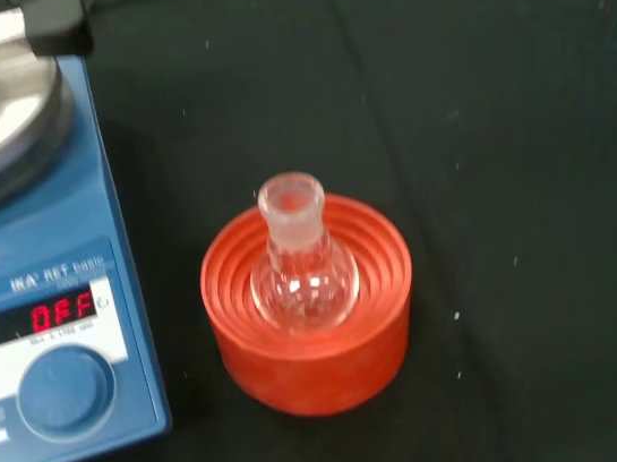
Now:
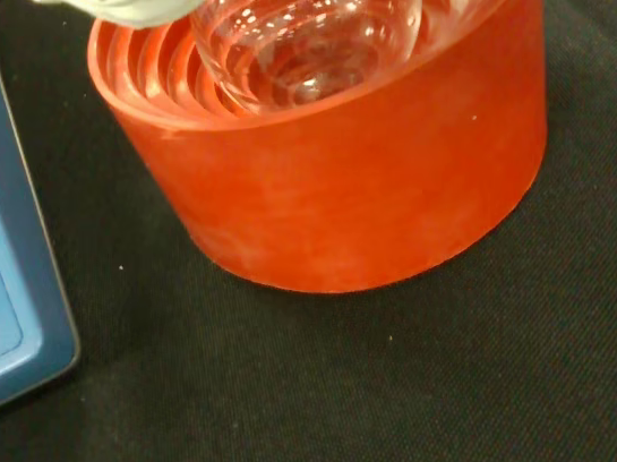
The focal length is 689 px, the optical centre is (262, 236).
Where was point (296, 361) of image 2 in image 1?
[273, 445]
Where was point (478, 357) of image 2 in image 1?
[354, 458]
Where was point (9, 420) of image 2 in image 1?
[127, 450]
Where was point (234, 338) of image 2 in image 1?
[245, 427]
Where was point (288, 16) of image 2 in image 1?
[297, 284]
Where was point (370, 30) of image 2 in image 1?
[334, 296]
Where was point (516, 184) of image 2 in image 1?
[386, 378]
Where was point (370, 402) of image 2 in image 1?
out of view
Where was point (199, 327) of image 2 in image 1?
[227, 418]
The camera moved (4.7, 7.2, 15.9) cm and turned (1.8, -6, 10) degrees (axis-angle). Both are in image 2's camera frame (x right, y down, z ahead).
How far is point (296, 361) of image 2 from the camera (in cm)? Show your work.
Match in image 1: (273, 445)
Lens distortion: small
With the camera's turn undone = (273, 445) rotated by (-1.8, 6, -10) degrees = (385, 459)
Shift in y = 459 - 361 = 98 px
Pixels from centre = 459 - 236 = 223 px
Depth = (focal length × move down - pixels from centre × move ahead) / shift = (689 × 7.2 - 223 × 15.9) / 98 = (4960.8 - 3545.7) / 98 = 1415.1 / 98 = 14.4 cm
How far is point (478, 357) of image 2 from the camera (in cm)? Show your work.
Match in image 1: (354, 458)
Lens distortion: small
With the camera's turn undone = (354, 458) rotated by (-1.8, 6, -10) degrees = (471, 461)
Shift in y = 461 - 357 = 104 px
Pixels from centre = 461 - 236 = 225 px
Depth = (focal length × move down - pixels from centre × move ahead) / shift = (689 × 7.2 - 225 × 15.9) / 104 = (4960.8 - 3577.5) / 104 = 1383.3 / 104 = 13.3 cm
